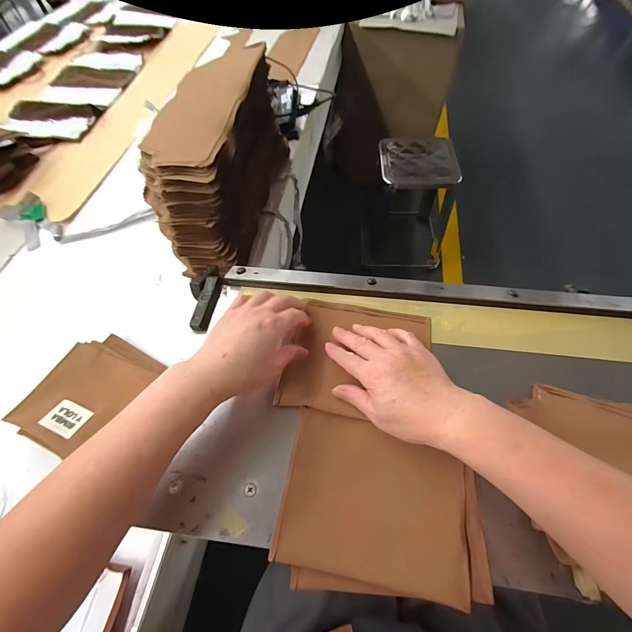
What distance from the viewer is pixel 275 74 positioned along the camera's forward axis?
941 mm

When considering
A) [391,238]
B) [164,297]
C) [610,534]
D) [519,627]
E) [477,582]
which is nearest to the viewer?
[610,534]

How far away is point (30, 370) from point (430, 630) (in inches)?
35.12

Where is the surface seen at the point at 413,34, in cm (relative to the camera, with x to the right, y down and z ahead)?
(40.2, -115.8, 129.3)

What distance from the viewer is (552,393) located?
0.338 m

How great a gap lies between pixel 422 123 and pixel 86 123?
4.552ft

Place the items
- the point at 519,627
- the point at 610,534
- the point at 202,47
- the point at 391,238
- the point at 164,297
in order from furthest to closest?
the point at 391,238
the point at 202,47
the point at 164,297
the point at 519,627
the point at 610,534

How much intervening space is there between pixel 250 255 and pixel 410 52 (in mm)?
1352

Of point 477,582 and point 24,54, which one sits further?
point 24,54

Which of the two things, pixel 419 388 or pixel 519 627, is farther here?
pixel 519 627

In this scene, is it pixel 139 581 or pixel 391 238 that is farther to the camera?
pixel 391 238

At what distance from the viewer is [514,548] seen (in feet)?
0.911

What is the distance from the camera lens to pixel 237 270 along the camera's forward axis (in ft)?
1.456

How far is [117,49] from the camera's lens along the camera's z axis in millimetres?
1106

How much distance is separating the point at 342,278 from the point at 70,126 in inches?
38.65

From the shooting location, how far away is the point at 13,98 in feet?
3.179

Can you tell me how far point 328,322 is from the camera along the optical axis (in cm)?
39.8

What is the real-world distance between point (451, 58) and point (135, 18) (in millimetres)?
1290

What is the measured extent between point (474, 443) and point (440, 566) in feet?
0.354

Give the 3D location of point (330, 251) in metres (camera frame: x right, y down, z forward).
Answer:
(0.093, -0.415, 2.009)

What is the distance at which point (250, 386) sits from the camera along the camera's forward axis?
0.992 ft

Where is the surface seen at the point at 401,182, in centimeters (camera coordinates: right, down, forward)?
(31.9, -49.7, 117.3)

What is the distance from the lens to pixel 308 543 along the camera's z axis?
0.278 metres
